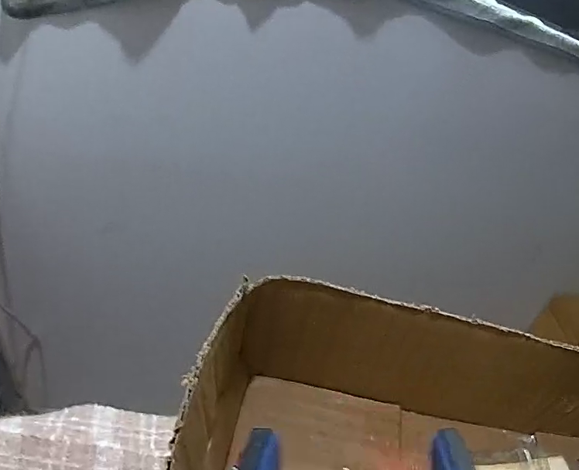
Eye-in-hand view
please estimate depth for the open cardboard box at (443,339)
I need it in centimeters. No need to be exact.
21

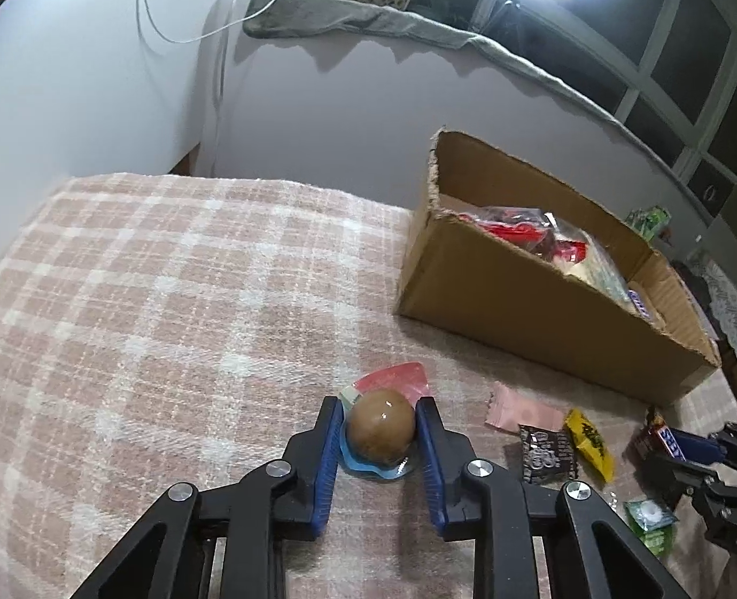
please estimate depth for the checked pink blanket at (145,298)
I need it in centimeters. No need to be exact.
14

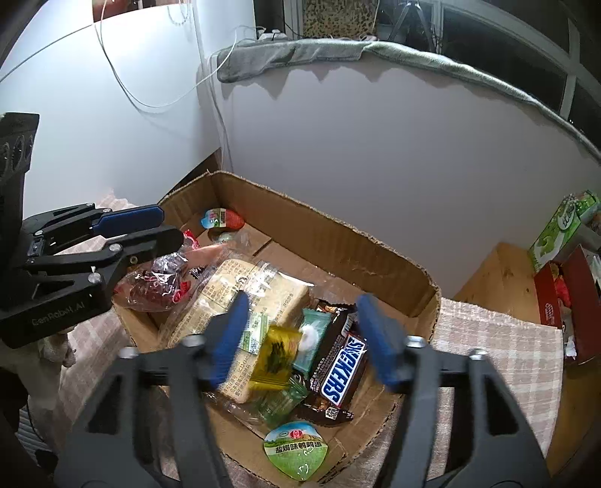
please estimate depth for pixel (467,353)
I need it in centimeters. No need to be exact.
15

